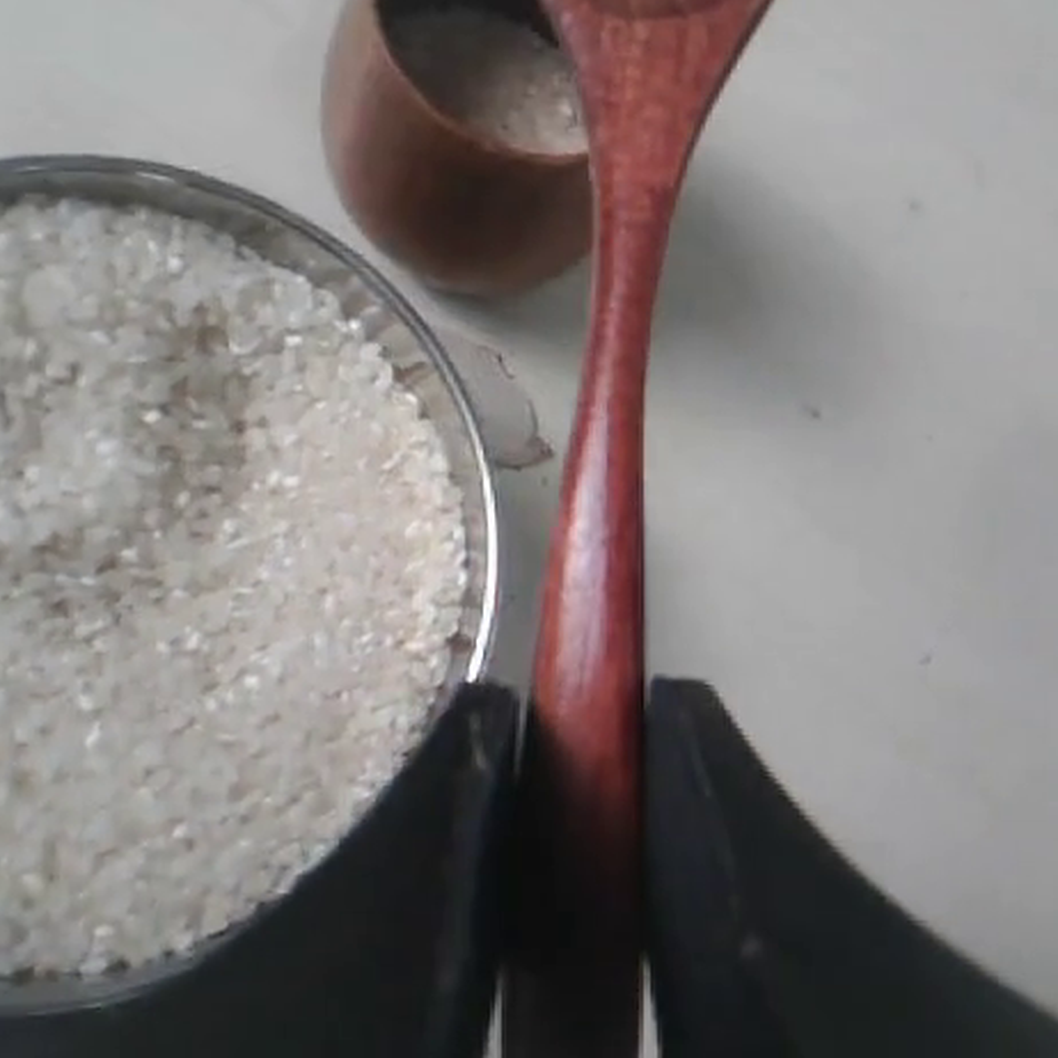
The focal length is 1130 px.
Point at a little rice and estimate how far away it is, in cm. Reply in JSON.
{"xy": [166, 582], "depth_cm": 20.5}
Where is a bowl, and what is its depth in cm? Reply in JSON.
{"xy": [383, 312], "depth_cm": 21.6}
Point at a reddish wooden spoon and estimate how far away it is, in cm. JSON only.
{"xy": [653, 28], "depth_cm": 12.6}
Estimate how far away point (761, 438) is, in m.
0.300
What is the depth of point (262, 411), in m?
0.220
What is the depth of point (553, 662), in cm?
10.6
